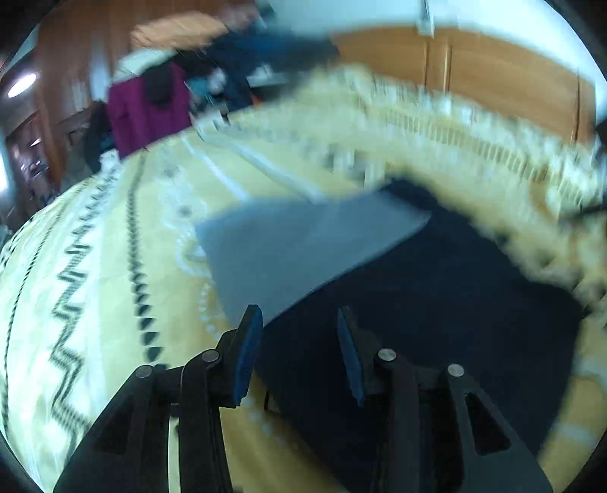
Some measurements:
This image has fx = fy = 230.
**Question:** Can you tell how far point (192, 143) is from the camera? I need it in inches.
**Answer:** 26.5

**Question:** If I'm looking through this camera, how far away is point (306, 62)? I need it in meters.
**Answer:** 0.966

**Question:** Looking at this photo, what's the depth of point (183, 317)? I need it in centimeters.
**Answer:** 20.6

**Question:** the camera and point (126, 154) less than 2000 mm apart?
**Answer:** yes

